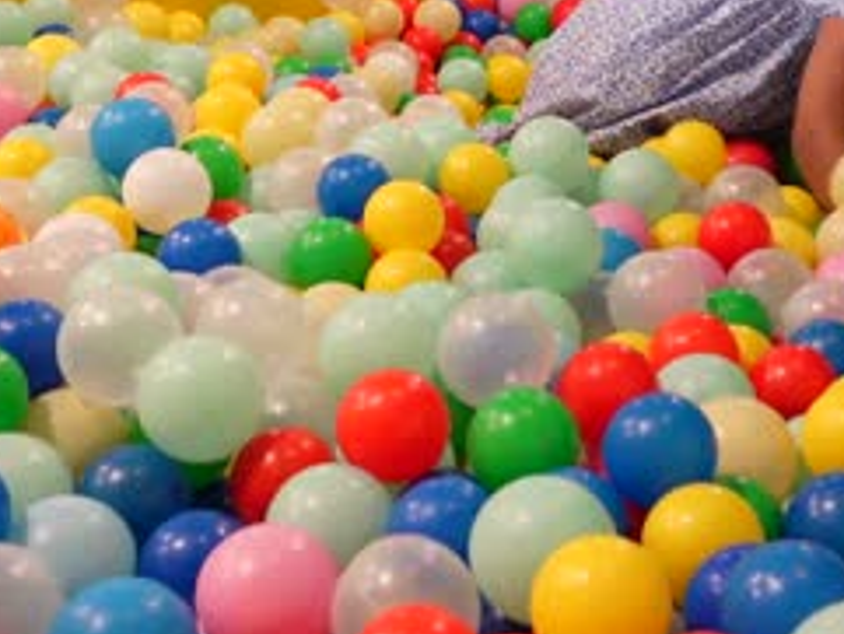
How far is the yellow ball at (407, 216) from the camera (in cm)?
122.7
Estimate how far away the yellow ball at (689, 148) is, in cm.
148.3
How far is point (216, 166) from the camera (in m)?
1.36
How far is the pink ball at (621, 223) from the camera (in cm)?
131.2
